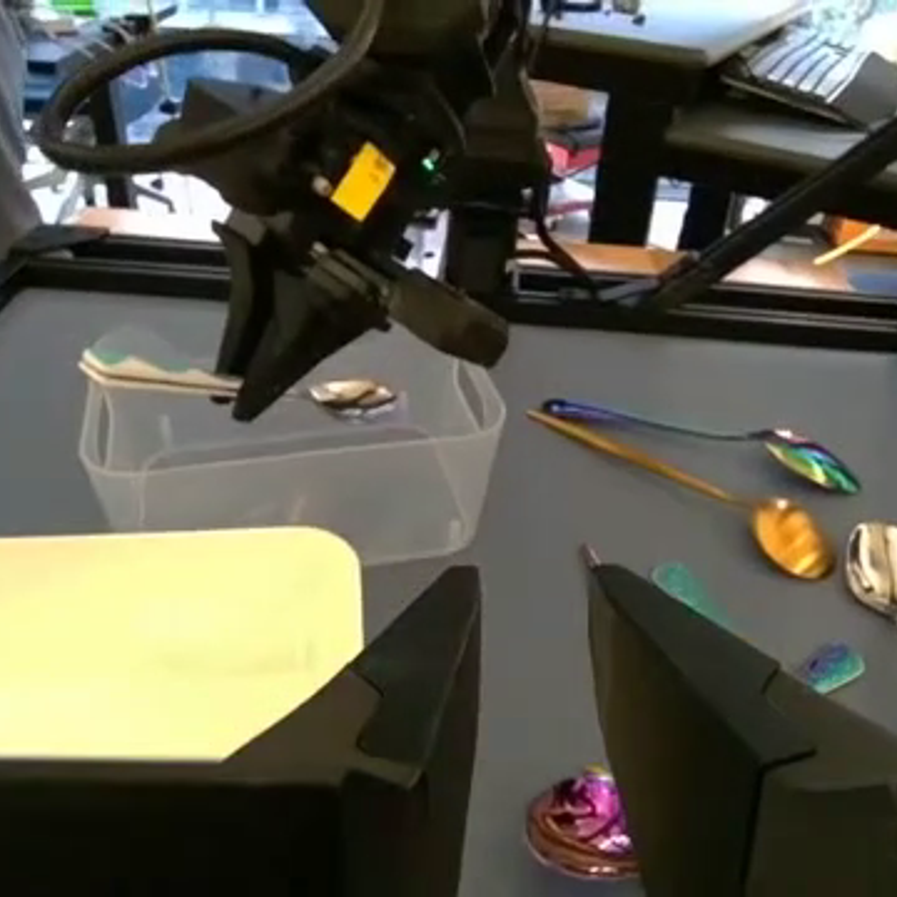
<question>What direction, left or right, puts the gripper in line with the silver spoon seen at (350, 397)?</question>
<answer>Left</answer>
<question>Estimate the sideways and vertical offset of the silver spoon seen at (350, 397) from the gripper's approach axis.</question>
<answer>Left by 7.6cm / down by 7.9cm</answer>
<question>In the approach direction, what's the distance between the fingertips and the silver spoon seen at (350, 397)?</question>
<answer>About 37.8cm</answer>
